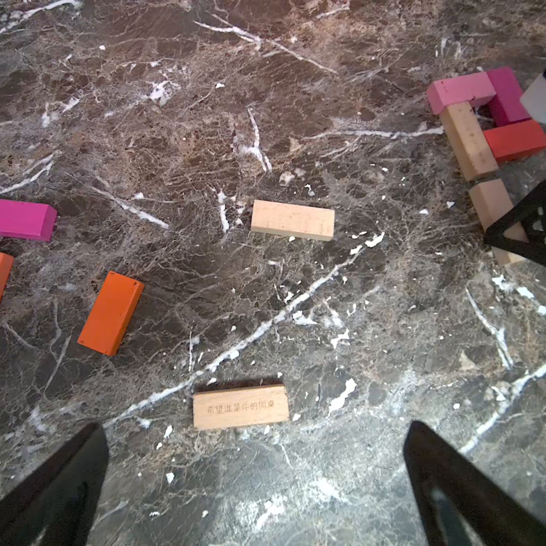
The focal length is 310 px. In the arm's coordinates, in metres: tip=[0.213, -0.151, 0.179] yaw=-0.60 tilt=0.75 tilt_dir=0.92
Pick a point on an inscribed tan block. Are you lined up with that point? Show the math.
Inscribed tan block: pixel (240, 406)
Spot straight below the gripper: (244, 390)
Offset right in the picture ≈ -0.003 m
Offset up in the picture ≈ -0.011 m
Picture right, in the arm's axes = (cos(yaw), sin(yaw)) = (cos(-0.60), sin(-0.60)) = (0.825, -0.565)
Picture up, in the arm's axes = (-sin(yaw), cos(yaw)) = (0.565, 0.825)
Move = offset right × picture right + offset up × picture up = -0.003 × (0.825, -0.565) + (-0.011) × (0.565, 0.825) = (-0.009, -0.007) m
Target = tip + move = (0.213, -0.151) + (-0.009, -0.007) = (0.204, -0.158) m
Length of the move = √((-0.009)² + (-0.007)²) = 0.011 m
Lined up (within 0.02 m)? 0.011 < 0.02, so yes
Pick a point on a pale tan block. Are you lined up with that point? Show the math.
Pale tan block: pixel (292, 219)
Spot straight below the gripper: (244, 390)
Offset right in the picture ≈ 0.044 m
Offset up in the picture ≈ 0.136 m
Picture right, in the arm's axes = (cos(yaw), sin(yaw)) = (cos(-0.60), sin(-0.60)) = (0.825, -0.565)
Picture up, in the arm's axes = (-sin(yaw), cos(yaw)) = (0.565, 0.825)
Move = offset right × picture right + offset up × picture up = 0.044 × (0.825, -0.565) + 0.136 × (0.565, 0.825) = (0.113, 0.087) m
Target = tip + move = (0.213, -0.151) + (0.113, 0.087) = (0.326, -0.064) m
Length of the move = √(0.113² + 0.087²) = 0.143 m
Lined up (within 0.02 m)? 0.143 ≥ 0.02, so no
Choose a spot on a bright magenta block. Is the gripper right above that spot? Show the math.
Bright magenta block: pixel (15, 219)
Spot straight below the gripper: (244, 390)
Offset right in the picture ≈ -0.203 m
Offset up in the picture ≈ 0.136 m
Picture right, in the arm's axes = (cos(yaw), sin(yaw)) = (cos(-0.60), sin(-0.60)) = (0.825, -0.565)
Picture up, in the arm's axes = (-sin(yaw), cos(yaw)) = (0.565, 0.825)
Move = offset right × picture right + offset up × picture up = -0.203 × (0.825, -0.565) + 0.136 × (0.565, 0.825) = (-0.091, 0.227) m
Target = tip + move = (0.213, -0.151) + (-0.091, 0.227) = (0.122, 0.076) m
Length of the move = √((-0.091)² + 0.227²) = 0.245 m
Lined up (within 0.02 m)? 0.245 ≥ 0.02, so no
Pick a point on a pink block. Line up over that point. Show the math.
Pink block: pixel (458, 92)
Spot straight below the gripper: (244, 390)
Offset right in the picture ≈ 0.221 m
Offset up in the picture ≈ 0.269 m
Picture right, in the arm's axes = (cos(yaw), sin(yaw)) = (cos(-0.60), sin(-0.60)) = (0.825, -0.565)
Picture up, in the arm's axes = (-sin(yaw), cos(yaw)) = (0.565, 0.825)
Move = offset right × picture right + offset up × picture up = 0.221 × (0.825, -0.565) + 0.269 × (0.565, 0.825) = (0.334, 0.097) m
Target = tip + move = (0.213, -0.151) + (0.334, 0.097) = (0.547, -0.054) m
Length of the move = √(0.334² + 0.097²) = 0.348 m
Lined up already (within 0.02 m)? 0.348 ≥ 0.02, so no
